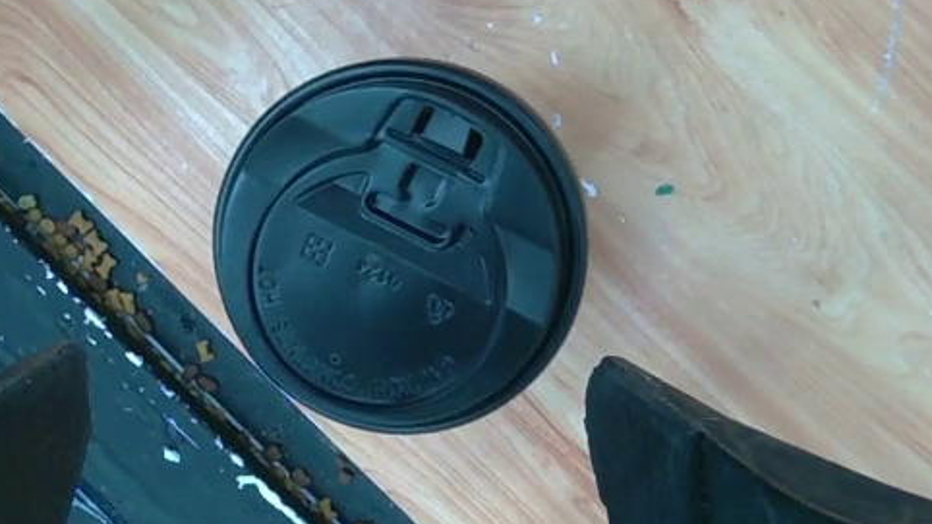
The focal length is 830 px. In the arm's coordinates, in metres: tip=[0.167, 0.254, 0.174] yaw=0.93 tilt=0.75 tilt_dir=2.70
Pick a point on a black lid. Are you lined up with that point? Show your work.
Black lid: at (403, 221)
Spot straight below the gripper: (379, 314)
Gap right in the picture ≈ 0.006 m
Gap up in the picture ≈ 0.021 m
Picture right, in the arm's axes = (cos(yaw), sin(yaw)) = (cos(0.93), sin(0.93)) = (0.598, 0.802)
Picture up, in the arm's axes = (-sin(yaw), cos(yaw)) = (-0.802, 0.598)
Move = gap right × picture right + gap up × picture up = 0.006 × (0.598, 0.802) + 0.021 × (-0.802, 0.598) = (-0.013, 0.017) m
Goal = tip + move = (0.167, 0.254) + (-0.013, 0.017) = (0.154, 0.271) m
Length of the move = √((-0.013)² + 0.017²) = 0.021 m
Lined up (within 0.02 m)? 0.021 ≥ 0.02, so no
